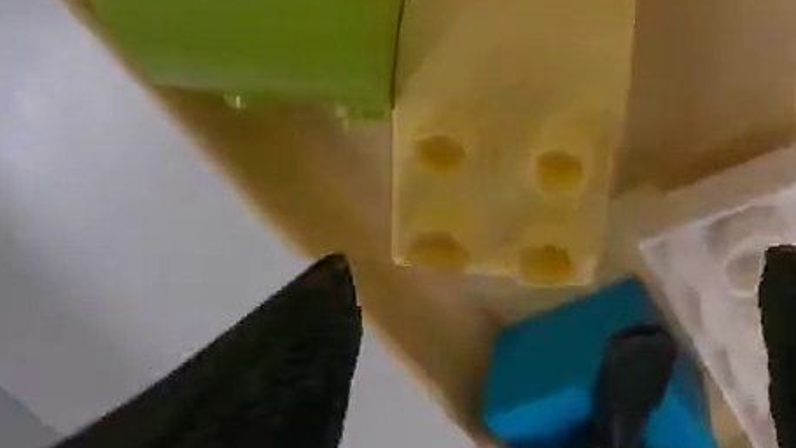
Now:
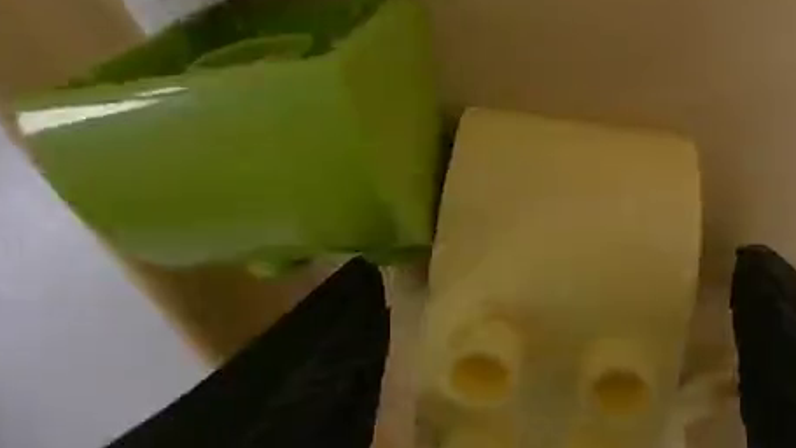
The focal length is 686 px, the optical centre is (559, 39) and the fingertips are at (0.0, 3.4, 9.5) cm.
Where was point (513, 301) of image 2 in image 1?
[468, 95]
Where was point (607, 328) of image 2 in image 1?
[550, 115]
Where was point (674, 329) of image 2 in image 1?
[609, 123]
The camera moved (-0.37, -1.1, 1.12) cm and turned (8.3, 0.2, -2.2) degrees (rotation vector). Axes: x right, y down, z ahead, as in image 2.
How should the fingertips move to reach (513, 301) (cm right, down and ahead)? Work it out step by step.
Same point in image 1: (468, 95)
Lens distortion: small
Without the rotation = (468, 95) rotated by (-8.3, -0.2, 2.2) degrees = (459, 193)
Disparity in y = 193 - 301 = -108 px
Pixels from centre = 193 - 39 = 154 px
Depth = (focal length * move down - pixels from centre * move ahead) / disparity = (686 * (-1.1) - 154 * 1.12) / (-108) = (-754.6 - 172.48) / (-108) = -927.08 / (-108) = 8.6 cm
Right of the camera = (x - centre x) * depth / focal length = (513 - 559) * 8.6 / 686 = -0.6 cm
Down from the camera = (y - centre y) * depth / focal length = (301 - 39) * 8.6 / 686 = 3.3 cm
Offset = (right, down, depth) - fingertips = (-0.6, 3.3, 8.6) - (0.0, 3.4, 9.5) = (-0.6, -0.1, -0.9) cm
Between the fingers? yes
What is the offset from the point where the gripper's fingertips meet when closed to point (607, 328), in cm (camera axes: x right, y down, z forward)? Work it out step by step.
Same point in image 1: (550, 115)
Lens distortion: small
Without the rotation = (550, 115) rotated by (-8.3, -0.2, 2.2) degrees = (542, 217)
Disparity in y = 217 - 328 = -111 px
Pixels from centre = 217 - 39 = 178 px
Depth = (focal length * move down - pixels from centre * move ahead) / disparity = (686 * (-1.1) - 178 * 1.12) / (-111) = (-754.6 - 199.36) / (-111) = -953.96 / (-111) = 8.6 cm
Right of the camera = (x - centre x) * depth / focal length = (607 - 559) * 8.6 / 686 = 0.6 cm
Down from the camera = (y - centre y) * depth / focal length = (328 - 39) * 8.6 / 686 = 3.6 cm
Offset = (right, down, depth) - fingertips = (0.6, 3.6, 8.6) - (0.0, 3.4, 9.5) = (0.6, 0.2, -0.9) cm
Between the fingers? yes
